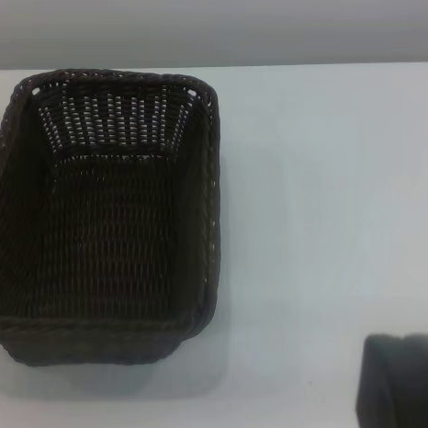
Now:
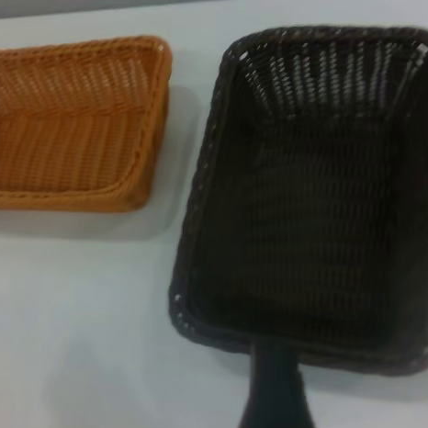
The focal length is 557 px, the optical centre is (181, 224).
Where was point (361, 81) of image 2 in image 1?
[144, 123]
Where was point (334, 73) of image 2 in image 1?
[120, 115]
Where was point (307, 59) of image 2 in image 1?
[95, 100]
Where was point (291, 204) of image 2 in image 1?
[83, 229]
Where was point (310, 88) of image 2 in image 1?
[100, 129]
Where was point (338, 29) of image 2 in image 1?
[120, 74]
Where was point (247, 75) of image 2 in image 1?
[39, 110]
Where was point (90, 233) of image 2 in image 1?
out of view
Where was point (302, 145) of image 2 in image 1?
[94, 180]
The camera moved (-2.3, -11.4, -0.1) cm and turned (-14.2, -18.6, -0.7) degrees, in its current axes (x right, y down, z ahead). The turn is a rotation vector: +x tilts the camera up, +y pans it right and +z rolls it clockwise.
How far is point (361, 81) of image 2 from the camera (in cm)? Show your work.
Same point in image 1: (144, 123)
Lens distortion: small
Corrected for the turn = (144, 123) rotated by (14.2, 18.6, 0.7) degrees = (336, -36)
Disparity in y = -36 − 81 = -117 px
Pixels from centre = -36 − 224 = -260 px
Depth = (focal length × move down − pixels from centre × move ahead) / disparity = (557 × (-11.4) − (-260) × (-0.1)) / (-117) = (-6349.8 − 26) / (-117) = -6375.8 / (-117) = 54.5 cm
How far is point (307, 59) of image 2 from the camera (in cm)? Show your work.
Same point in image 1: (95, 100)
Lens distortion: small
Corrected for the turn = (95, 100) rotated by (14.2, 18.6, 0.7) degrees = (282, -59)
Disparity in y = -59 − 59 = -118 px
Pixels from centre = -59 − 224 = -283 px
Depth = (focal length × move down − pixels from centre × move ahead) / disparity = (557 × (-11.4) − (-283) × (-0.1)) / (-118) = (-6349.8 − 28.3) / (-118) = -6378.1 / (-118) = 54.1 cm
